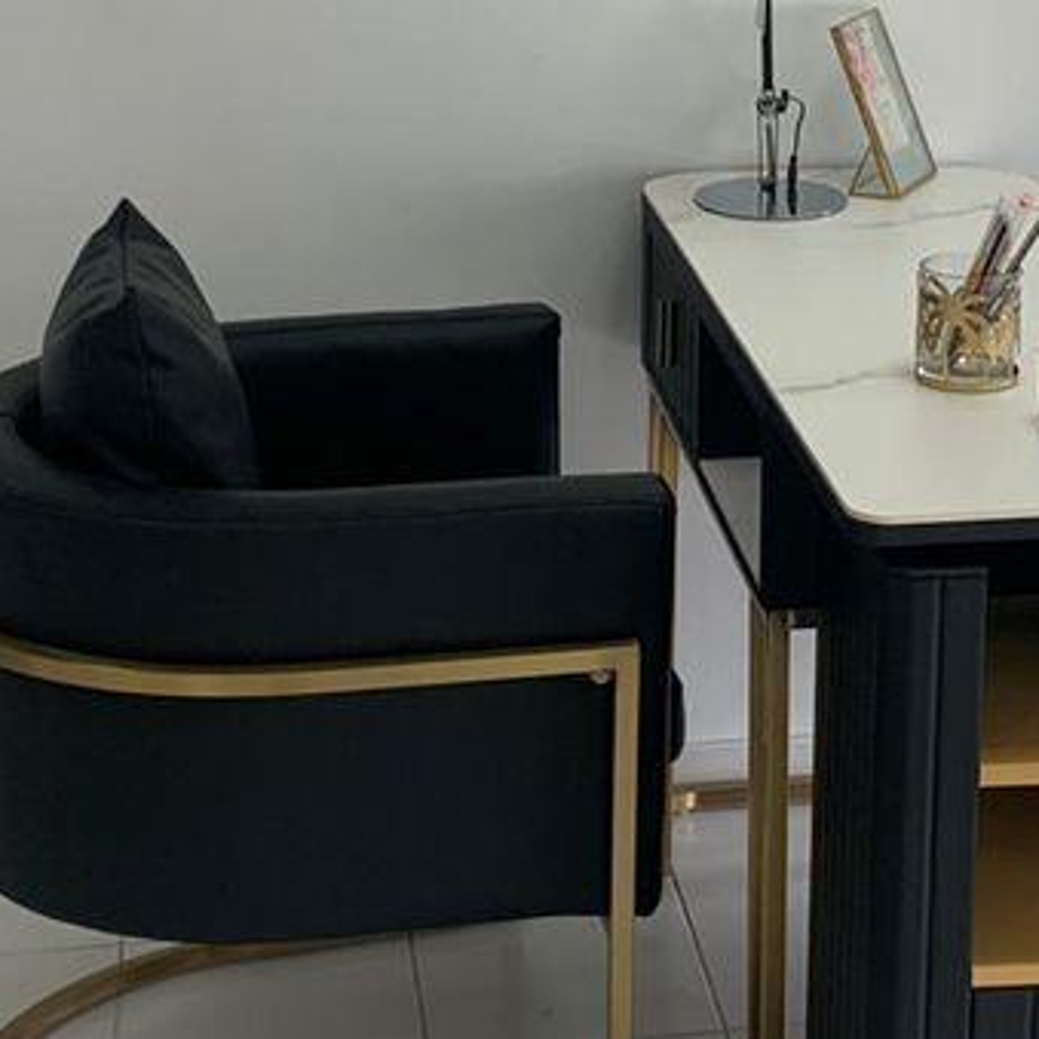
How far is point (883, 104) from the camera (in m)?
3.227
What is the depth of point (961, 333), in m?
2.557
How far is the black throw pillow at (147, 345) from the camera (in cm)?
244.5
